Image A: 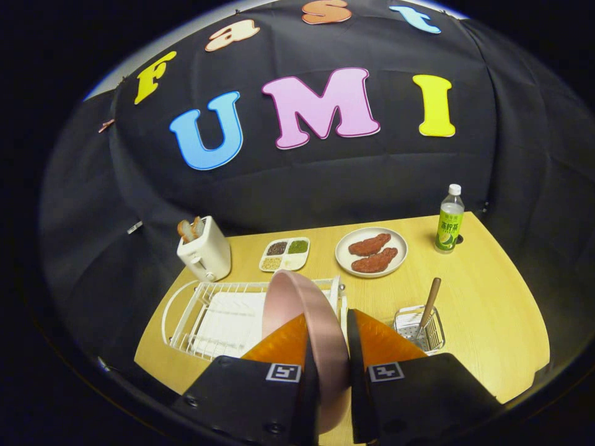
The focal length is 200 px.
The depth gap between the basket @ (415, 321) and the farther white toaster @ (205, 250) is 250 mm.
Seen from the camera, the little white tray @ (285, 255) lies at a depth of 604 mm.
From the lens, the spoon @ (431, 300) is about 242 mm away.
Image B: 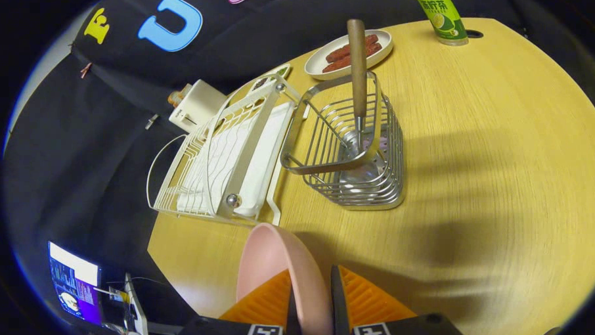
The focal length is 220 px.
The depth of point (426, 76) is 241 mm.
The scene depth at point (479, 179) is 139 mm.
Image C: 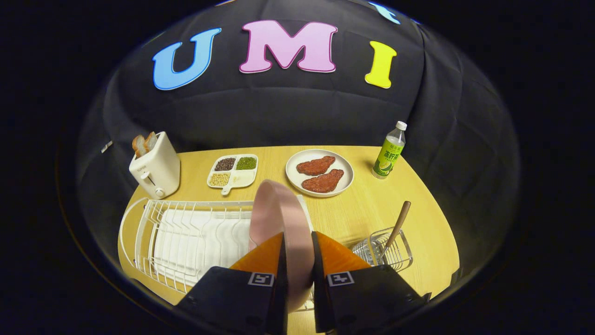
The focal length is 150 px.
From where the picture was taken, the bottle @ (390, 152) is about 369 mm away.
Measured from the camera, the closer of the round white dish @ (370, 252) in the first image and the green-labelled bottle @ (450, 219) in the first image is the green-labelled bottle.
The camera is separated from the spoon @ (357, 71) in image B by 156 mm.
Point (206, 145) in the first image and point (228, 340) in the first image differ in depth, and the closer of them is point (228, 340) in the first image.
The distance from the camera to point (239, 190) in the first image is 734 mm.
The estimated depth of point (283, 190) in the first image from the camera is 711 mm.
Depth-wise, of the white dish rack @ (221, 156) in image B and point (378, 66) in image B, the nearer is point (378, 66) in image B.
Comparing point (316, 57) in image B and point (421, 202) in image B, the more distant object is point (316, 57) in image B.
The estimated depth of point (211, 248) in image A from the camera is 557 mm.
